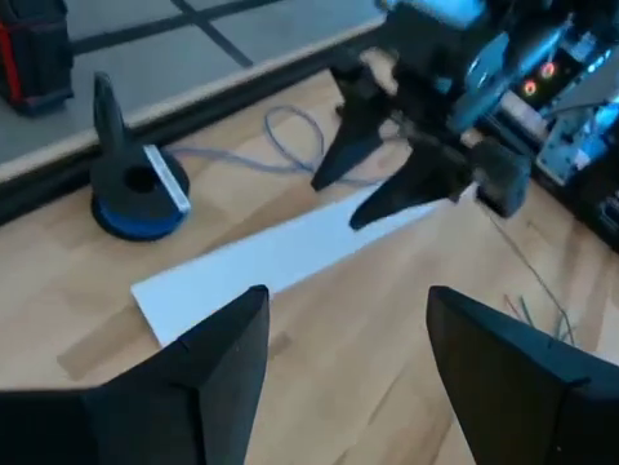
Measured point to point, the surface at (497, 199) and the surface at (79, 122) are 137.0 cm apart.
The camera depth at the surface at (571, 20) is 28.0 cm.
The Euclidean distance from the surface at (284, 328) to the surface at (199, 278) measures 7.5 cm.
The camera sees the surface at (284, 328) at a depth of 32.1 cm.
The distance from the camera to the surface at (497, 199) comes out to 26.2 cm.
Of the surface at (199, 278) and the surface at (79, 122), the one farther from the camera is the surface at (79, 122).
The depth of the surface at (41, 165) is 30.1 cm.
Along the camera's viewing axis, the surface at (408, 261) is 40.9 cm out.
